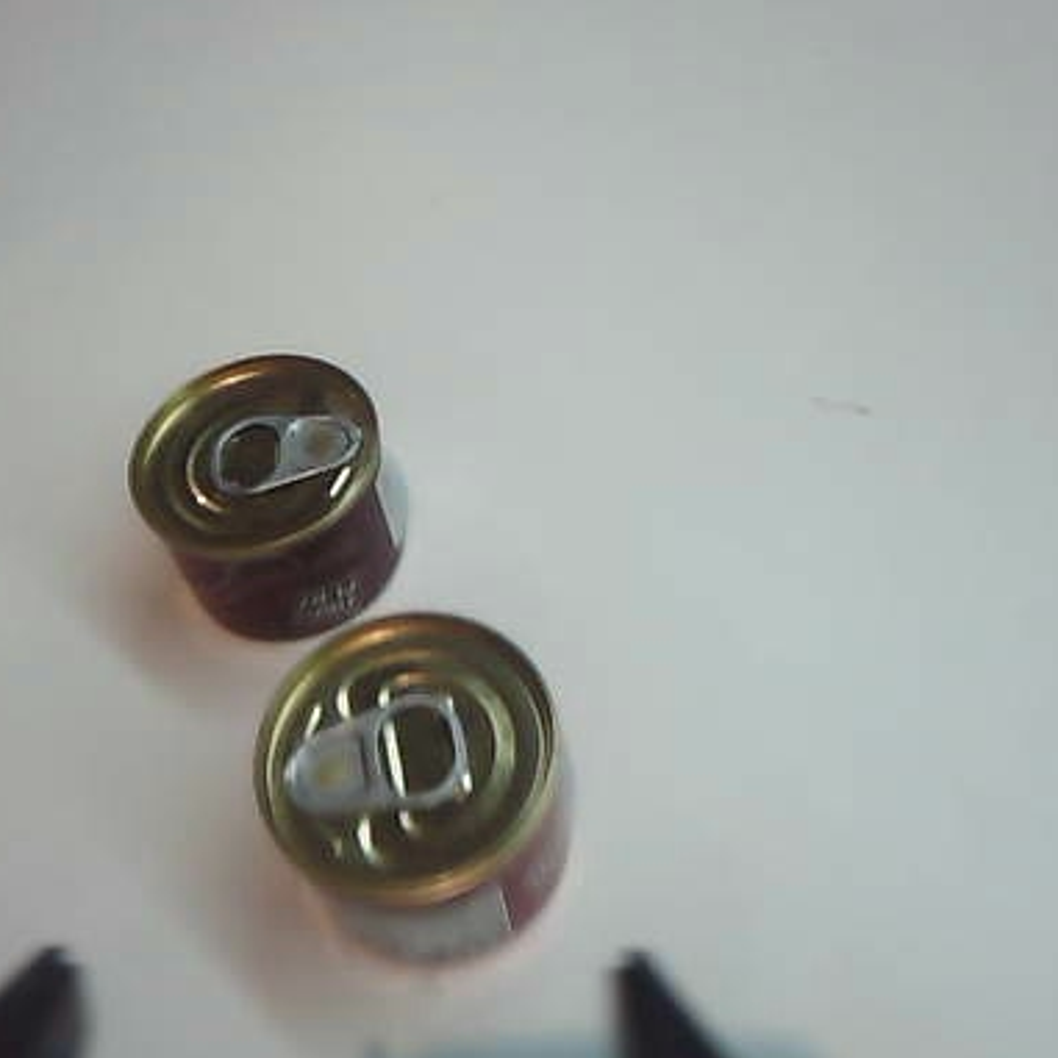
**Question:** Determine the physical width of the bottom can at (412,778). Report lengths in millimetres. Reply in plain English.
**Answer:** The real-world width of the bottom can at (412,778) is close to 52 millimetres.

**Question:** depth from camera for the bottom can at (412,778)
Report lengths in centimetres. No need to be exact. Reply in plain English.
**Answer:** The depth of the bottom can at (412,778) is 22 centimetres.

